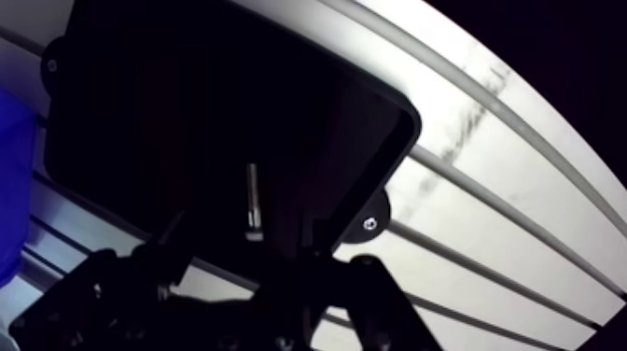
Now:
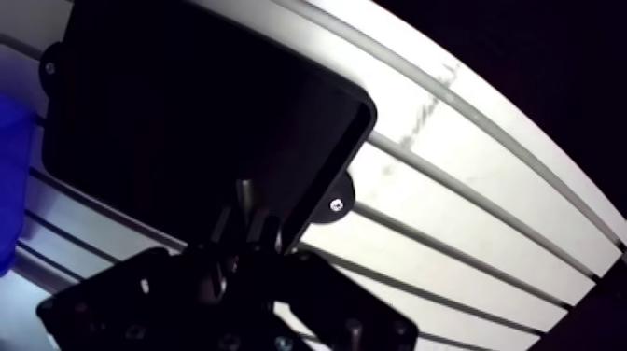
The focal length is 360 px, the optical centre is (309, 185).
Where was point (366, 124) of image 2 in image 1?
[409, 137]
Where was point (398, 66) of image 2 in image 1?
[443, 71]
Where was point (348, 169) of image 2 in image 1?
[386, 186]
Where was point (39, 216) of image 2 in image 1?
[45, 222]
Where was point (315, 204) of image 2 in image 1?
[347, 223]
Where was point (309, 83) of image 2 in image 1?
[344, 87]
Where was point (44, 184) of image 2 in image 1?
[49, 189]
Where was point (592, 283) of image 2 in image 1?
[623, 302]
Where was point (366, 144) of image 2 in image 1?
[406, 158]
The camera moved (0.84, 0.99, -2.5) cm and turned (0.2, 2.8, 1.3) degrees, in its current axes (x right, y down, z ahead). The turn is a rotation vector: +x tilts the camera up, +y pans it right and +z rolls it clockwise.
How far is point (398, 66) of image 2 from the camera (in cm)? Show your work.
Same point in image 1: (443, 71)
Lens distortion: too large to triangulate
Depth ≈ 21.0 cm
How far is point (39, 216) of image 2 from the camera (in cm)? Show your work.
Same point in image 1: (45, 222)
Lens distortion: too large to triangulate
Depth ≈ 25.6 cm
